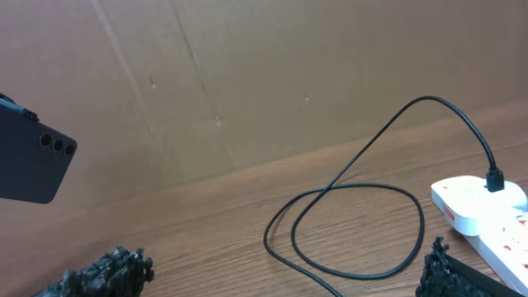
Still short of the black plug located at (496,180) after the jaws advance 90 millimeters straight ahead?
yes
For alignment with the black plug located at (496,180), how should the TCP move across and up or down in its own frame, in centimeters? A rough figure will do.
23 right, 8 down
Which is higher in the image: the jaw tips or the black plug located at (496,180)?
the black plug located at (496,180)
